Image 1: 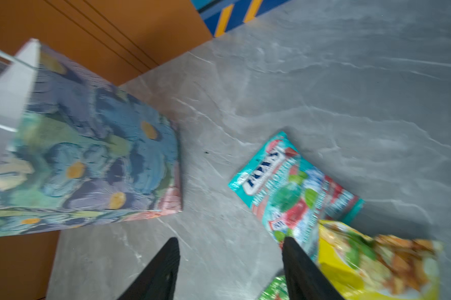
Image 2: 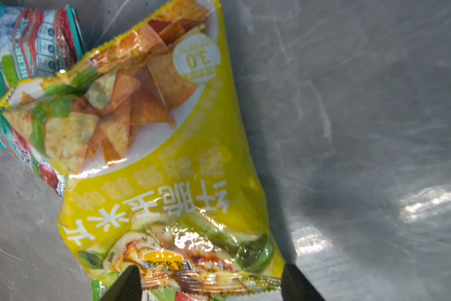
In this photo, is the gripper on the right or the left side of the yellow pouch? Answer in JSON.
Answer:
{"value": "right"}
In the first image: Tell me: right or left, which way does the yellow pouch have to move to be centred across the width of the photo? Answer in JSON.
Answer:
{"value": "left"}
